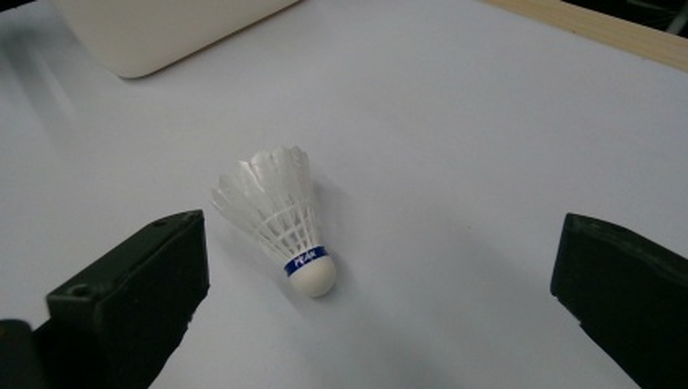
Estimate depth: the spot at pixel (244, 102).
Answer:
30.8cm or so.
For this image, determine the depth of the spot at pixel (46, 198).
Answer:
Roughly 26.2cm.
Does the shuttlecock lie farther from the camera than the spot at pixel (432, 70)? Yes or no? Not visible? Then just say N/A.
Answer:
no
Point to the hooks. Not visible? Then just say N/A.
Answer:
N/A
